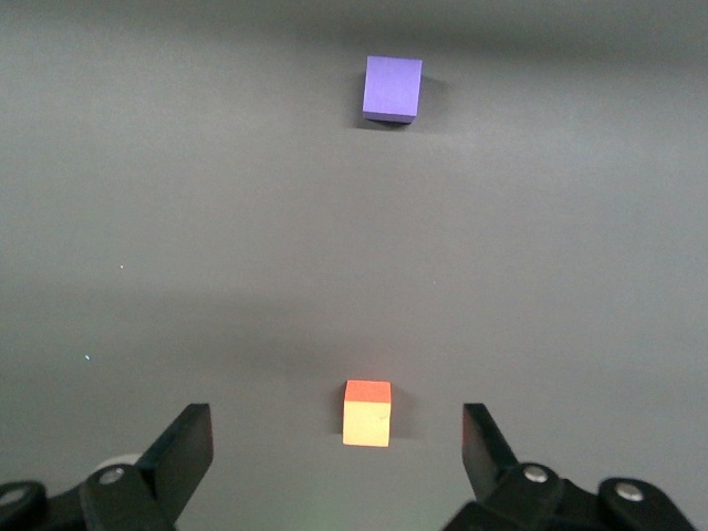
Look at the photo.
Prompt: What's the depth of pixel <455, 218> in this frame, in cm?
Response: 55.7 cm, roughly.

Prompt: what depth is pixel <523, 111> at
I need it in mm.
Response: It's roughly 528 mm from the lens.

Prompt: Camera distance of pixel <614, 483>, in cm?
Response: Close to 10.5 cm.

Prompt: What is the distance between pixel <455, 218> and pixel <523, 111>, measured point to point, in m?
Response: ~0.155 m

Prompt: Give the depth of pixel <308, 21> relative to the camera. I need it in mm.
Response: 521 mm.

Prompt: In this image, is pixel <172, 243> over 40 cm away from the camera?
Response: Yes.

